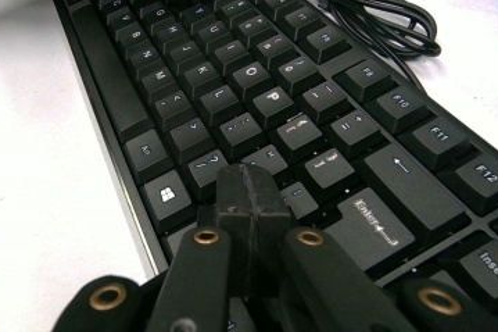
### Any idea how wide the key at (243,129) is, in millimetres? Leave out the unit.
18

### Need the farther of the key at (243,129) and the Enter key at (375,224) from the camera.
key

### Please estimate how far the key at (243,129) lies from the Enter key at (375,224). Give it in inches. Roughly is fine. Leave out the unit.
2

